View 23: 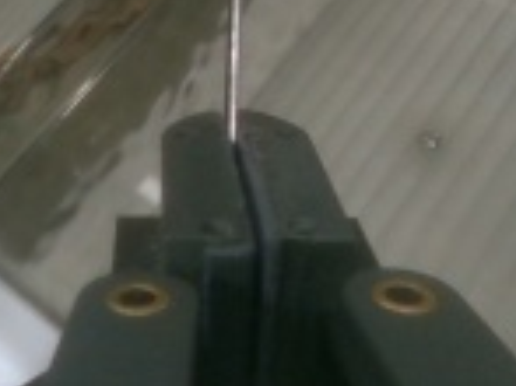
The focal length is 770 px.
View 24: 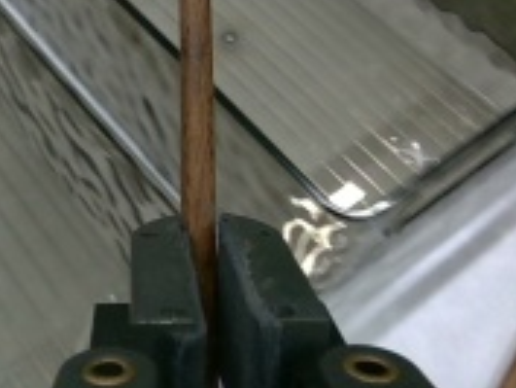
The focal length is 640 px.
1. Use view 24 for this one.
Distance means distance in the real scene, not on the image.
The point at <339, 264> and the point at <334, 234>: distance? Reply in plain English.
Around 3.1 cm.
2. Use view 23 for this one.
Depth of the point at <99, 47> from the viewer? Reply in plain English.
Looks like 28.4 cm.
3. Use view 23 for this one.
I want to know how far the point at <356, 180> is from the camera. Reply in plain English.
That's 28.4 cm.
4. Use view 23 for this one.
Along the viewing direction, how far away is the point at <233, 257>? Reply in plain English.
7.8 cm or so.
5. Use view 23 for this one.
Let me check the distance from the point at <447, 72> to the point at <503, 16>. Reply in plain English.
It comes to 3.4 cm.
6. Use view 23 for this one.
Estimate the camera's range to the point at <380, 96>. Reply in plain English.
Depth: 30.1 cm.
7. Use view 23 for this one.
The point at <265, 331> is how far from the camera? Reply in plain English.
8.0 cm.
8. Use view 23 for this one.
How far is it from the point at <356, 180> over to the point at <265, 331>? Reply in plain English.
Estimated: 20.8 cm.
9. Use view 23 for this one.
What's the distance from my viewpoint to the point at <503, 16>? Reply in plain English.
I'd estimate 30.6 cm.
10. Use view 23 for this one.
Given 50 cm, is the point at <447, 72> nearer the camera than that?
yep
